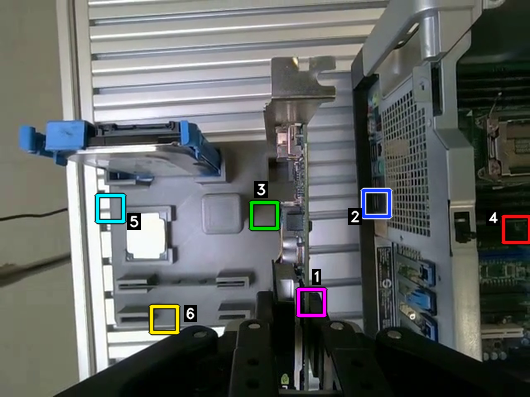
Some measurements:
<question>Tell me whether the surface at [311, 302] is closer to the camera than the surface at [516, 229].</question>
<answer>yes</answer>
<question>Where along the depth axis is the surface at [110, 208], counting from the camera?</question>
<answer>The distance from the camera to the surface at [110, 208] is 37 cm.</answer>
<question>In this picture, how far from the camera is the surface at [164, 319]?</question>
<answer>Relative to the camera, the surface at [164, 319] sits at a depth of 37 cm.</answer>
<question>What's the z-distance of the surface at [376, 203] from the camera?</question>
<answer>Judging by eye, the surface at [376, 203] is 34 cm from the camera.</answer>
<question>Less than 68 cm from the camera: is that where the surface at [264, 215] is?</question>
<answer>yes</answer>
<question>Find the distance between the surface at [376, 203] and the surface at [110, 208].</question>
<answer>distance from the surface at [376, 203] to the surface at [110, 208] is roughly 29 cm</answer>
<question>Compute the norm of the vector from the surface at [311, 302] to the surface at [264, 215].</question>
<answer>distance from the surface at [311, 302] to the surface at [264, 215] is roughly 23 cm</answer>
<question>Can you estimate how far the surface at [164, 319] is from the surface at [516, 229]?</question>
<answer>A straight line from the surface at [516, 229] to the surface at [164, 319] would be 40 cm long.</answer>
